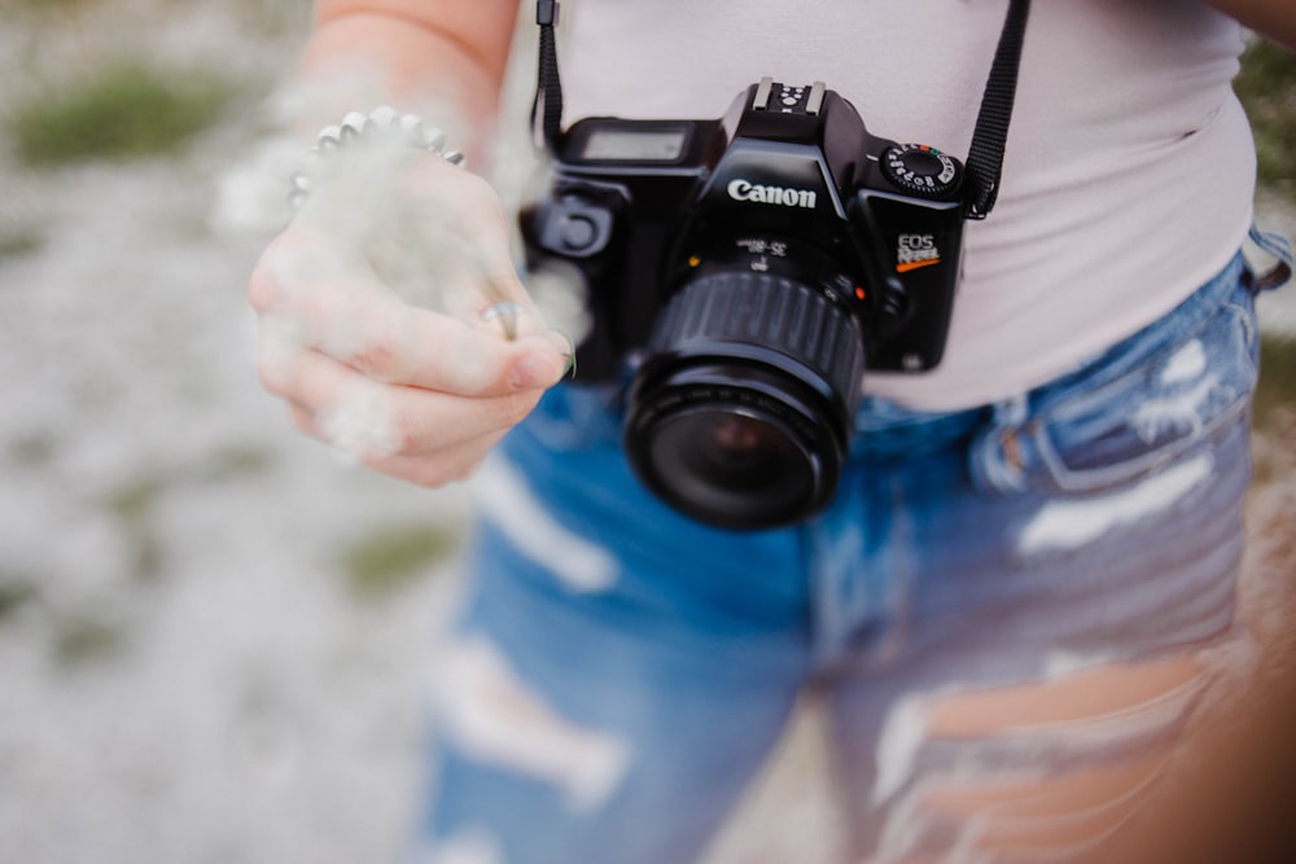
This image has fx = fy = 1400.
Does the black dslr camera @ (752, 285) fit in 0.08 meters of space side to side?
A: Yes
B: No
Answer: B
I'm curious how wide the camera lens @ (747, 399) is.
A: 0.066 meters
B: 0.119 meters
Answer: A
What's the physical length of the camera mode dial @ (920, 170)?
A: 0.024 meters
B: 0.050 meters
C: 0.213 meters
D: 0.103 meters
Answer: A
